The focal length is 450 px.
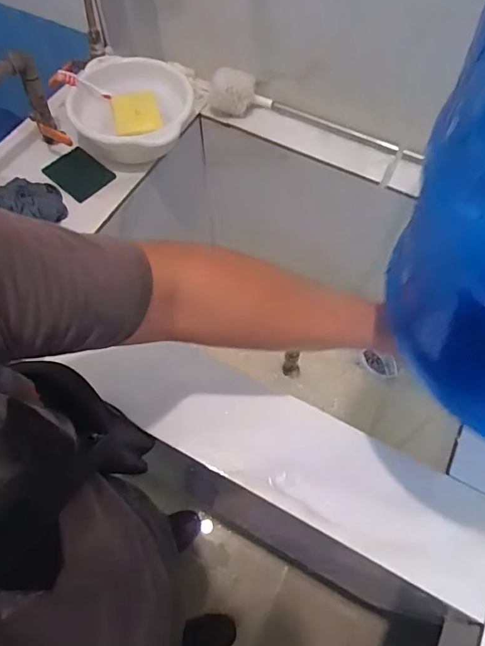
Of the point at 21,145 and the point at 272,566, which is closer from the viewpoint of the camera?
the point at 21,145

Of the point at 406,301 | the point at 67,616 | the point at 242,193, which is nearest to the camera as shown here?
the point at 67,616

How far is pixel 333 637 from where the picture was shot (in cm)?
122.4

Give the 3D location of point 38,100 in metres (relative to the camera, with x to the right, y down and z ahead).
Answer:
(-0.320, -0.349, 0.695)

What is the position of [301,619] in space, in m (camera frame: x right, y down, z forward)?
(0.161, 0.810, 1.261)

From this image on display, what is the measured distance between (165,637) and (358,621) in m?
0.994

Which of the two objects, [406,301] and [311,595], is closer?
[406,301]

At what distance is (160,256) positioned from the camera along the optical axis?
0.384 m

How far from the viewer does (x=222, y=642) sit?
116.5 cm

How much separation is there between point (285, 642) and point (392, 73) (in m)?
1.366

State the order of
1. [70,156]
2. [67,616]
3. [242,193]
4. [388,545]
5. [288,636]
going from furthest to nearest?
[288,636]
[242,193]
[70,156]
[388,545]
[67,616]

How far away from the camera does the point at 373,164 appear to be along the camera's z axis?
0.770 metres

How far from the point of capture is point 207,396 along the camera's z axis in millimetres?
585

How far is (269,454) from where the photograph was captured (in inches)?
21.87

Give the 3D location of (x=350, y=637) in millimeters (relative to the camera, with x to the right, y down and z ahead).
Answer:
(281, 824, 1214)

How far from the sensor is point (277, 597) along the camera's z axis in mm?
1298

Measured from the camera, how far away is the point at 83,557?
348 millimetres

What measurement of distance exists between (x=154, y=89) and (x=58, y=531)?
0.713m

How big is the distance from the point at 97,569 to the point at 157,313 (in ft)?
0.693

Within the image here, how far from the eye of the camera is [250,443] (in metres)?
0.562

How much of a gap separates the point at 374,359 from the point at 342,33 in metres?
0.675

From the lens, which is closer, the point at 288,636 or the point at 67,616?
the point at 67,616

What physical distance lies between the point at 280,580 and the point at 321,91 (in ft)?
4.098
